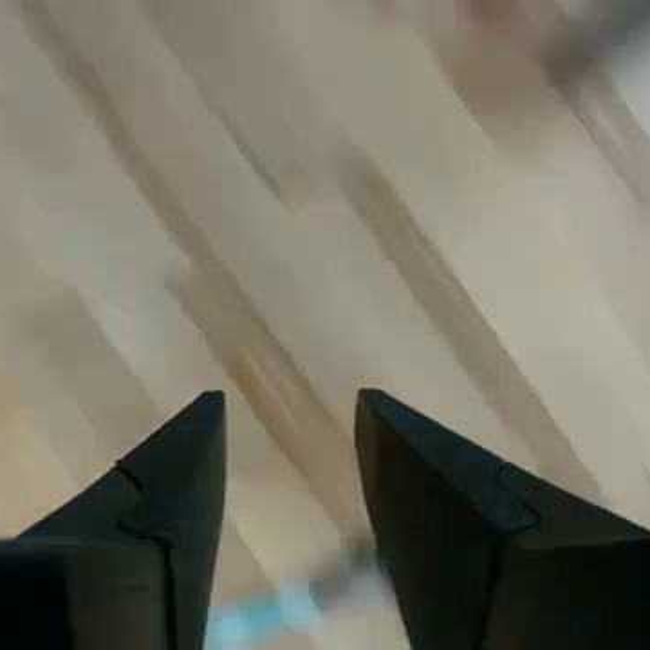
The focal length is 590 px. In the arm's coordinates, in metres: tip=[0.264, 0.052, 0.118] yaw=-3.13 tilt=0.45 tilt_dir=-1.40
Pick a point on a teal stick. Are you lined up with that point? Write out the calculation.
Teal stick: pixel (278, 612)
Going straight down, the gripper lands at: (296, 397)
Offset right in the picture ≈ -0.008 m
Offset up in the picture ≈ -0.088 m
Picture right, in the arm's axes = (cos(yaw), sin(yaw)) = (cos(-3.13), sin(-3.13)) = (-1.000, -0.012)
Picture up, in the arm's axes = (-sin(yaw), cos(yaw)) = (0.012, -1.000)
Move = offset right × picture right + offset up × picture up = -0.008 × (-1.000, -0.012) + (-0.088) × (0.012, -1.000) = (0.007, 0.088) m
Goal = tip + move = (0.264, 0.052) + (0.007, 0.088) = (0.271, 0.140) m
Distance to move = √(0.007² + 0.088²) = 0.088 m
Lined up (within 0.02 m)? 0.088 ≥ 0.02, so no
